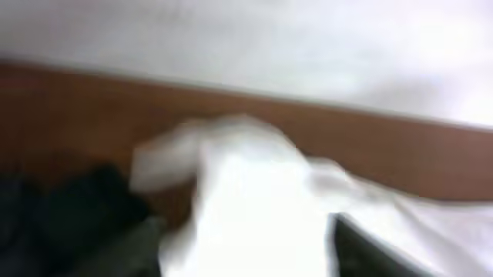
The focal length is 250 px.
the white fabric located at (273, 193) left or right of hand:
right
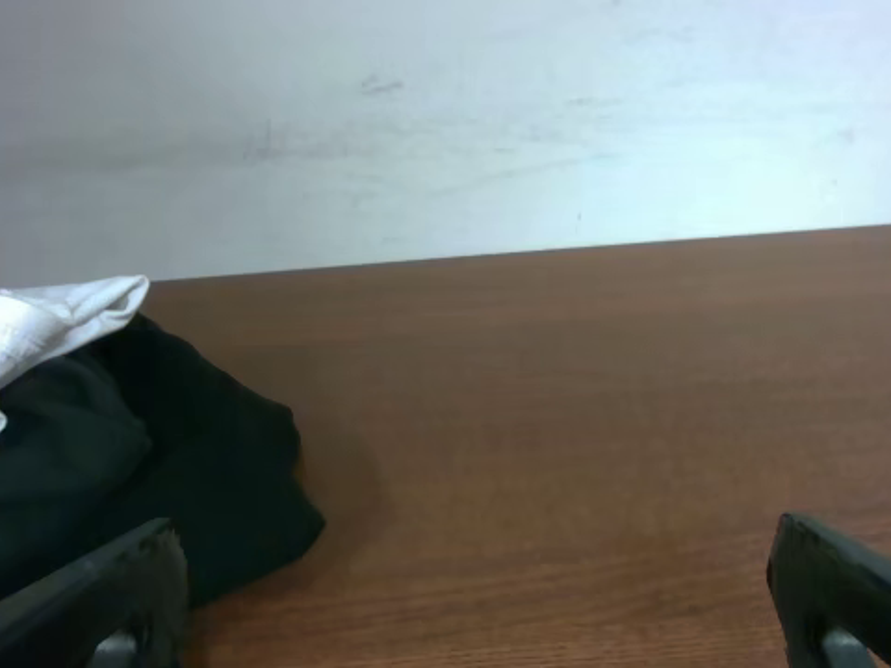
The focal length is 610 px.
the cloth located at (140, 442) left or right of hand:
left
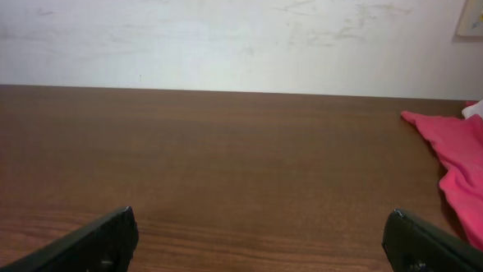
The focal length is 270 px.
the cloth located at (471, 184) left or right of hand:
right
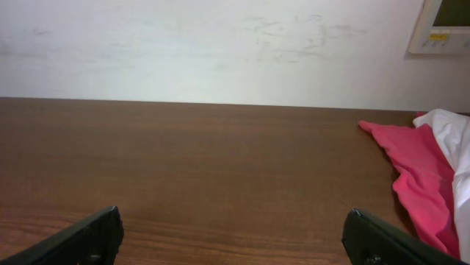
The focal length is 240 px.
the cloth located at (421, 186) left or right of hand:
right
